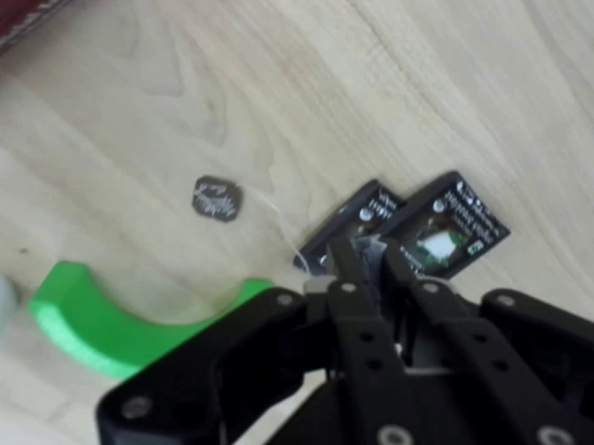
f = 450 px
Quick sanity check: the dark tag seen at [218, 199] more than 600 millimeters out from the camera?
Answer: No.
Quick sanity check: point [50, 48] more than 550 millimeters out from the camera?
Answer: No.
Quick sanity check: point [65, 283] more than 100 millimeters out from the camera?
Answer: Yes.
